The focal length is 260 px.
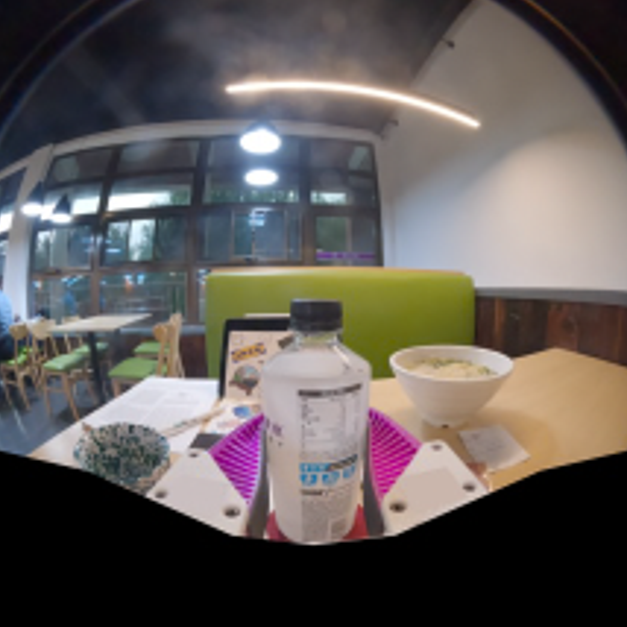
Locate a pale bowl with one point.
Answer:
(449, 379)

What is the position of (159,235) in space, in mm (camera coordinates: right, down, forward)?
(-1842, -925, 2558)

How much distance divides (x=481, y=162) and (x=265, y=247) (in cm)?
243.8

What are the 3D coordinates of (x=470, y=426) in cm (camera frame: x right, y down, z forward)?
(23.4, 16.9, 30.1)

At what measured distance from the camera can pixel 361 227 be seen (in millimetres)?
3128

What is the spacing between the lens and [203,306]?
2.79 metres

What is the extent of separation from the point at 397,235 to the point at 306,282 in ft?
6.76

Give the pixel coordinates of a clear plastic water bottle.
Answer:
(314, 426)

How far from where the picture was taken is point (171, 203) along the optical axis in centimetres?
255.6

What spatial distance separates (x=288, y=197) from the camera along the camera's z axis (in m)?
2.94

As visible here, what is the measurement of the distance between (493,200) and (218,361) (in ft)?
5.82

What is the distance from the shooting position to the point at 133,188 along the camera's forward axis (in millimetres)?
2359

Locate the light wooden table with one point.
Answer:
(572, 402)

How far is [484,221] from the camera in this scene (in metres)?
1.29

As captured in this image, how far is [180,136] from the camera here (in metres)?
2.37

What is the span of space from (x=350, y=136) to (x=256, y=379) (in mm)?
3575

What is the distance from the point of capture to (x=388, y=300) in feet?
3.60

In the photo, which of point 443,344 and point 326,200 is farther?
point 326,200

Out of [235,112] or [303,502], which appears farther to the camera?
[235,112]

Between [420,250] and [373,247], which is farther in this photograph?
[373,247]

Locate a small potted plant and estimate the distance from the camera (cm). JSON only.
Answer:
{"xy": [121, 446], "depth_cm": 14.8}
